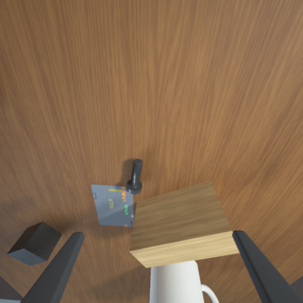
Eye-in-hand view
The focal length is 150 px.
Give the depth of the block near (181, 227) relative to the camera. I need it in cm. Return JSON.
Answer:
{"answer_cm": 15.0}
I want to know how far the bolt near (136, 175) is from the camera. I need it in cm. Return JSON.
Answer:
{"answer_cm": 16.5}
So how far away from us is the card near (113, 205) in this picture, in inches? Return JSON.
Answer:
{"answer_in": 8.4}
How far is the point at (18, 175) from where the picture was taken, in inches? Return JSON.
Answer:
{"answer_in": 7.6}
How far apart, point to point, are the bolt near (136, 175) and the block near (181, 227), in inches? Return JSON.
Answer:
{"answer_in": 2.7}
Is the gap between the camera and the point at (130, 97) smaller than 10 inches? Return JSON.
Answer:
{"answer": true}
